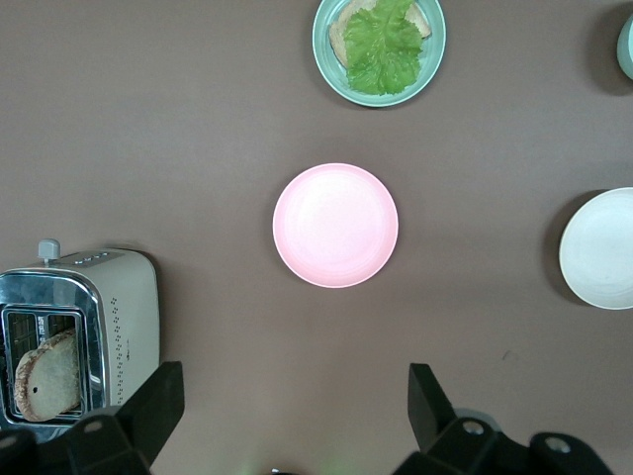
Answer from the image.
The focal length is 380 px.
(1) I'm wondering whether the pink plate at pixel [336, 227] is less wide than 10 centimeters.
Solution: nope
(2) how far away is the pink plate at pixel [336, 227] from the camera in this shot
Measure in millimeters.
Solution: 628 millimeters
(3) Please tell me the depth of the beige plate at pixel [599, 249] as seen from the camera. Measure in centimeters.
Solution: 60.8 centimeters
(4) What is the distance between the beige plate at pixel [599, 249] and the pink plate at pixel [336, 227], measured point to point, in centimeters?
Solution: 42.3 centimeters
